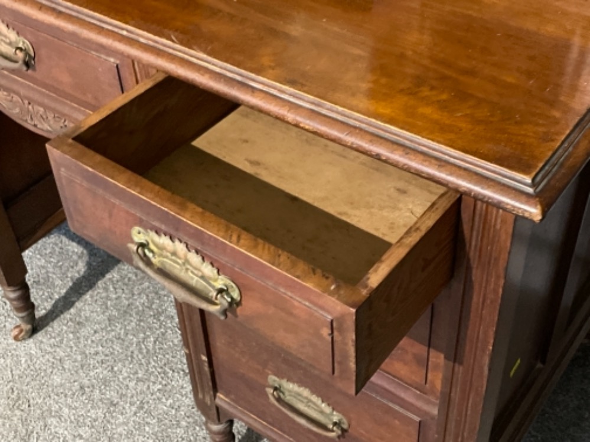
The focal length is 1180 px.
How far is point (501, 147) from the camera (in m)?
0.884
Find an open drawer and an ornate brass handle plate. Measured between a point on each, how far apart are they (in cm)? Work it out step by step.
Open drawer: pixel (260, 223), depth ≈ 104.2 cm
Ornate brass handle plate: pixel (183, 272), depth ≈ 97.2 cm
Offset across the image ≈ 7.4 cm
Depth offset = 104.2 - 97.2 = 7.0 cm
Straight-line distance = √(offset across the image² + depth offset²) = √(7.4² + 7.0²) = 10.2 cm
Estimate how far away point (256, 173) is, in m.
1.100
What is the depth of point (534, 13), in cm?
103.0
